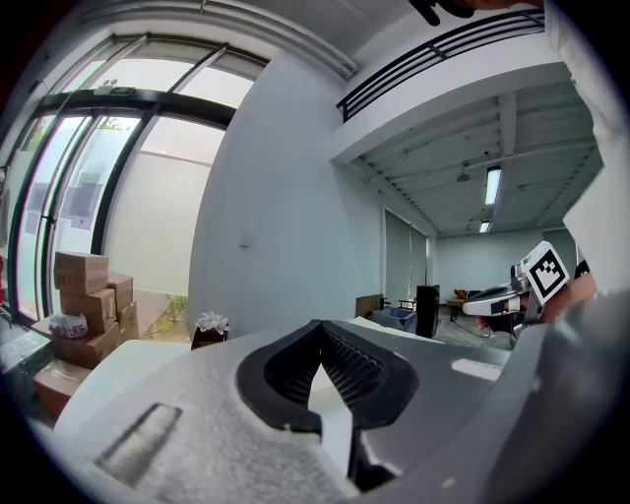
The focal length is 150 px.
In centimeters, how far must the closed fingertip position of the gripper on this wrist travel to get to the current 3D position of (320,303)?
143.7

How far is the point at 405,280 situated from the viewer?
10.343ft

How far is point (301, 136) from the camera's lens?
1.447 m

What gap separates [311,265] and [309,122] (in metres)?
1.752

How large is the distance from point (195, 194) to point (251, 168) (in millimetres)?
583

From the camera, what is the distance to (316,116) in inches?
63.32

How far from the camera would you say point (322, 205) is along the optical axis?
155.6 cm

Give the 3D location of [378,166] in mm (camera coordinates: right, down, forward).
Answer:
(946, -1288, 2051)

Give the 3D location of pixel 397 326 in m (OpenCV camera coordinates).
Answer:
(0.923, 0.898, 1.497)

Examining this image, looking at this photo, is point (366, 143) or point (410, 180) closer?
point (366, 143)

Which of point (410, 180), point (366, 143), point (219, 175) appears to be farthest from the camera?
point (410, 180)

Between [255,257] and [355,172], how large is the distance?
5.798 ft

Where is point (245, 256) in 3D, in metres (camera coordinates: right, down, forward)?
(-0.549, 0.054, 1.066)

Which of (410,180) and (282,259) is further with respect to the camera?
(410,180)

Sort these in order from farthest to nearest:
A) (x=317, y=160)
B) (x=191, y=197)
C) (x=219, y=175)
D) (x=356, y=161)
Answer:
(x=356, y=161) → (x=317, y=160) → (x=191, y=197) → (x=219, y=175)

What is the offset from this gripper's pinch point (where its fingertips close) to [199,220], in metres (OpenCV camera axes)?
(-0.832, -0.258, 0.756)

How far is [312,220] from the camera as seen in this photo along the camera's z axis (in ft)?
4.808

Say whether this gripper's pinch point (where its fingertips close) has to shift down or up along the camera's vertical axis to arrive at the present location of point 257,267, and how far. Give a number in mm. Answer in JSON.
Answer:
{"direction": "down", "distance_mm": 88}

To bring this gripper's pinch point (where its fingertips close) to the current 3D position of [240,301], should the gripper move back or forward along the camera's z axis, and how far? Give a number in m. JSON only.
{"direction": "forward", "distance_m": 0.905}

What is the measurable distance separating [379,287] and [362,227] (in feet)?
3.169

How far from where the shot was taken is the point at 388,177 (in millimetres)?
2282

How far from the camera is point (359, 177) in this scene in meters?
2.026

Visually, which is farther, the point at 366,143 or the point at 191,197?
the point at 366,143

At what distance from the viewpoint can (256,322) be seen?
1068 mm

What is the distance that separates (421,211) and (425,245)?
1.754 metres

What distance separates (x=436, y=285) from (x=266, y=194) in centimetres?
345.2

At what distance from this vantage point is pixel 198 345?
30.9 centimetres
